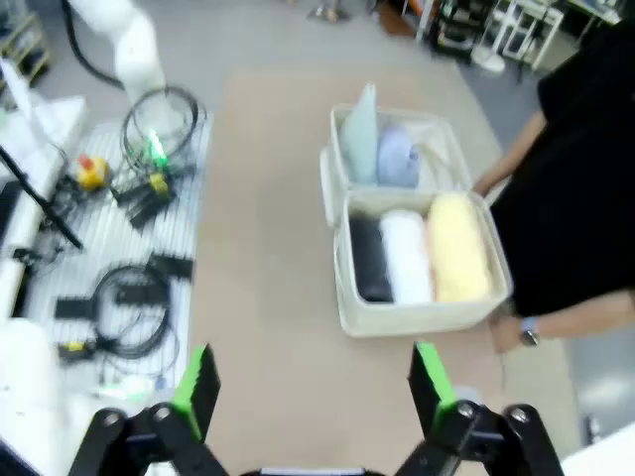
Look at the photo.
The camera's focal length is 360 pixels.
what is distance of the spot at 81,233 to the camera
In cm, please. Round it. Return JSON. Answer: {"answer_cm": 94}
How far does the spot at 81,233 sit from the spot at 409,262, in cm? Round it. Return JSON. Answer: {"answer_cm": 93}
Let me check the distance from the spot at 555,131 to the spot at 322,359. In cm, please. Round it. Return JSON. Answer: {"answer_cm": 57}
